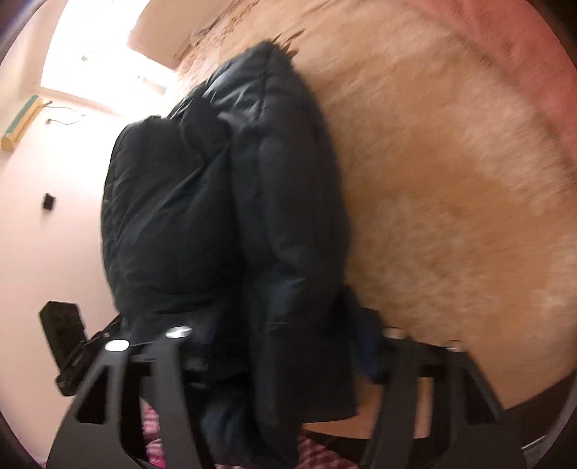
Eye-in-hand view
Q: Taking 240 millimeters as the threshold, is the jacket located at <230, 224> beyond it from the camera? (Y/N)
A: N
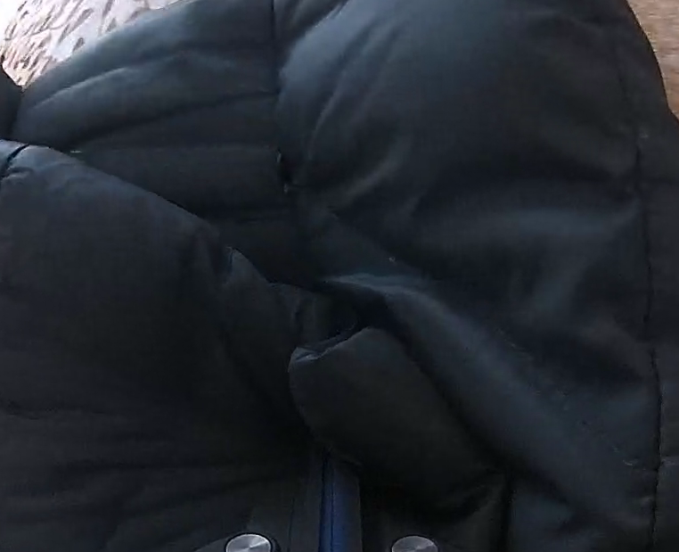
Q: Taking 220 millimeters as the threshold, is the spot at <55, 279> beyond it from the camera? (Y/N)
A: N
